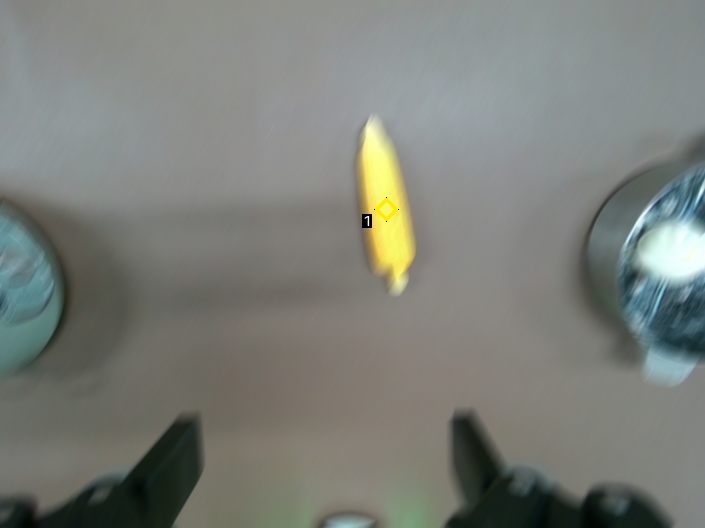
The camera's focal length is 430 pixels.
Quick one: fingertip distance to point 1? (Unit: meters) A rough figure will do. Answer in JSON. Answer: {"result_m": 0.35}
